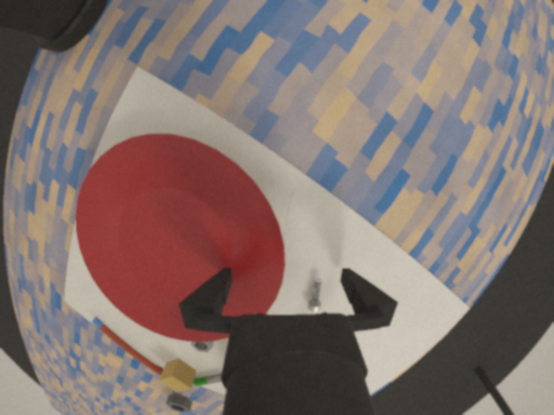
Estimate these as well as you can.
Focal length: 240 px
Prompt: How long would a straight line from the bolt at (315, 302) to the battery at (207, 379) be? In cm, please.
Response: About 17 cm

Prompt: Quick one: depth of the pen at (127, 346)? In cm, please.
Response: About 20 cm

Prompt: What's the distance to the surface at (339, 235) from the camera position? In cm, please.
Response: About 17 cm

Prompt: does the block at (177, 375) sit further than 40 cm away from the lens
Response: No

